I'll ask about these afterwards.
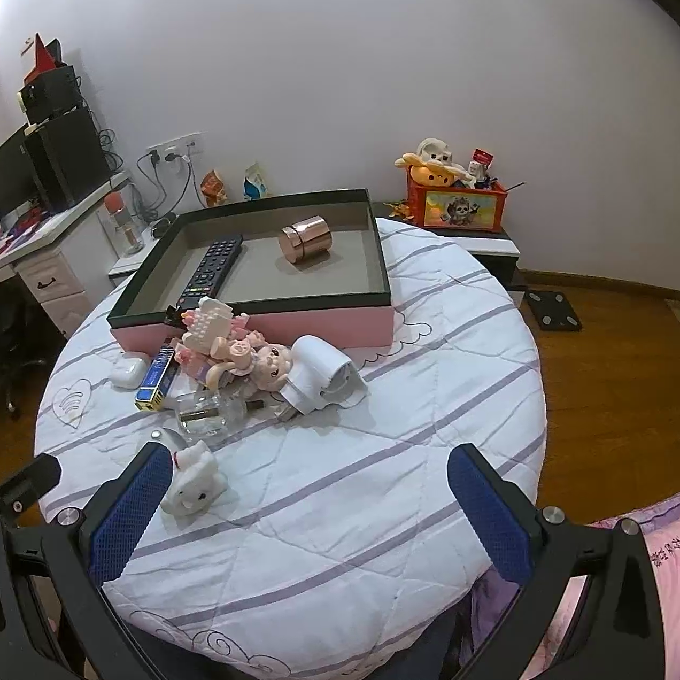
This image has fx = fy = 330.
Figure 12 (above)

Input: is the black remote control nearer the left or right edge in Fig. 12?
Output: left
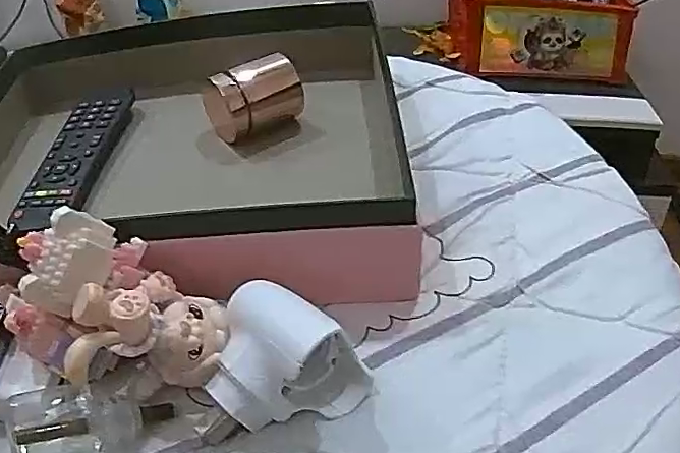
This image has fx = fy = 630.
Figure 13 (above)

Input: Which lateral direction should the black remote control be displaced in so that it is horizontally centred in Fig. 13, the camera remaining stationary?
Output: right
